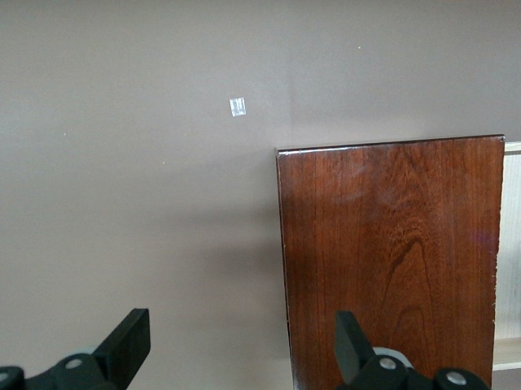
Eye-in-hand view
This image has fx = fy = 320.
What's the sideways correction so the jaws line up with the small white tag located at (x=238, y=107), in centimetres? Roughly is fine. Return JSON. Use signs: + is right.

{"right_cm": -3}

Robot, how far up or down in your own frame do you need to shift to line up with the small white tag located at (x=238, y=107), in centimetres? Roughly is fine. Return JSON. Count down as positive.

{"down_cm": -19}

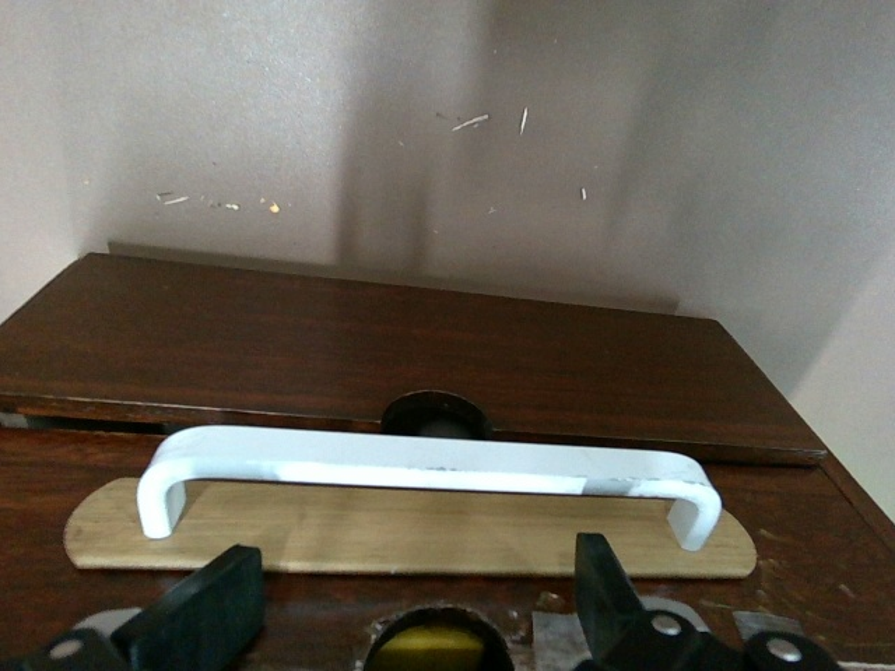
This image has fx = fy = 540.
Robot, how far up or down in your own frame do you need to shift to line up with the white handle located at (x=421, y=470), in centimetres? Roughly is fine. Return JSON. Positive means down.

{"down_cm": -3}

